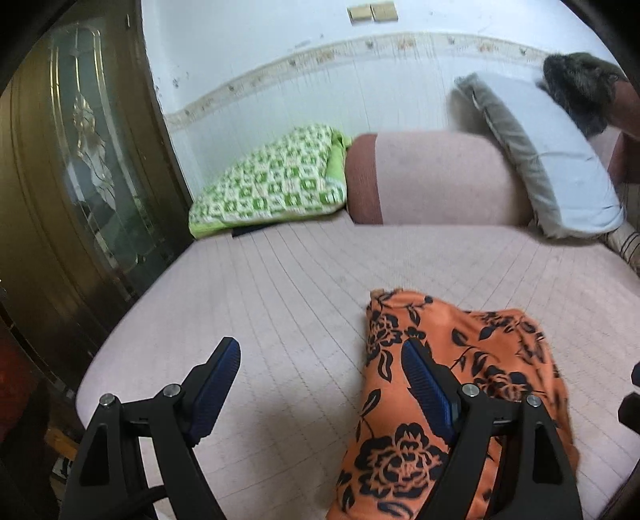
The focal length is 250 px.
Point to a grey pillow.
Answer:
(552, 163)

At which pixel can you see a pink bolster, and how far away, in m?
(436, 181), 0.546 m

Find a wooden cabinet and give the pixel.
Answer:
(69, 181)

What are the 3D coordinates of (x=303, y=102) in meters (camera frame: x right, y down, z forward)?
(-0.063, -0.668, 0.776)

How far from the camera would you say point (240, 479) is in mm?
194

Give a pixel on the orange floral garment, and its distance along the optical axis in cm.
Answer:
(472, 351), 21.7 cm

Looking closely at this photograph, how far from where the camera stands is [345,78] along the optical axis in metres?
0.68

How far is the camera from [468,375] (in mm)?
205

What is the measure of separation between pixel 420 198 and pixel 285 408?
564mm

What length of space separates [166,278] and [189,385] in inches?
27.67

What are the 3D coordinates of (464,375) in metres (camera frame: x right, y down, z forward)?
(0.150, 0.103, 0.207)

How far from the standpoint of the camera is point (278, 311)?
0.42 meters

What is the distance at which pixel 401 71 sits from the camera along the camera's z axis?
0.60 m

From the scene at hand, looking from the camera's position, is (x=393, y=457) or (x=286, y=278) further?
(x=286, y=278)

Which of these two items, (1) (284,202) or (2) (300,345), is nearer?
(2) (300,345)

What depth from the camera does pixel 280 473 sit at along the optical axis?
0.20m

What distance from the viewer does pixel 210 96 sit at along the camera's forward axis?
0.83 metres

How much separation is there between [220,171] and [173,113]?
0.44 metres

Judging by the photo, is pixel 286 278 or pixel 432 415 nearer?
pixel 432 415

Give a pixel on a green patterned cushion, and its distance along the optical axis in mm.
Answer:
[272, 181], 636 mm

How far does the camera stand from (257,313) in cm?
43.5

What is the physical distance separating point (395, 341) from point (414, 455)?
12.1cm
